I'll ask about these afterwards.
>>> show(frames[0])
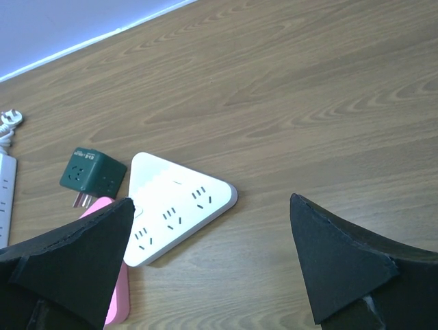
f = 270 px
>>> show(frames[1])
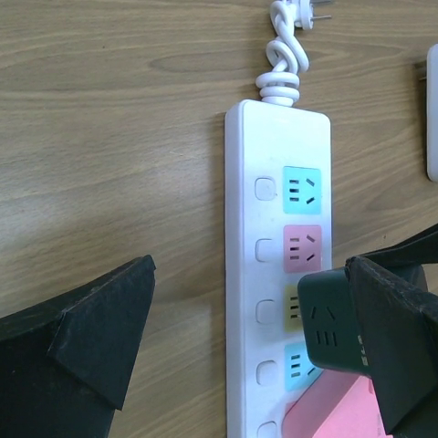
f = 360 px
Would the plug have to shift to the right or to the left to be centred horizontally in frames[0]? right
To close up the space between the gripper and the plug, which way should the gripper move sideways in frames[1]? right
